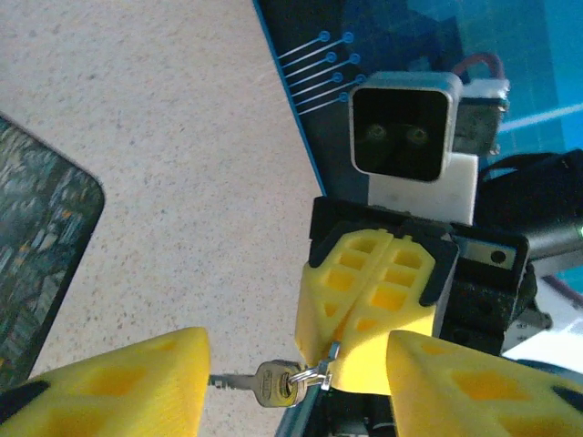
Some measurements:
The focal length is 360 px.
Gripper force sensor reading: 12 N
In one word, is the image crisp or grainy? Grainy
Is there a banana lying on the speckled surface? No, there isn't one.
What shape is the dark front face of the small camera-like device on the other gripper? It is a square with rounded corners.
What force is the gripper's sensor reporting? 12 N
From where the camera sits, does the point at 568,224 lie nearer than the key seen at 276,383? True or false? false
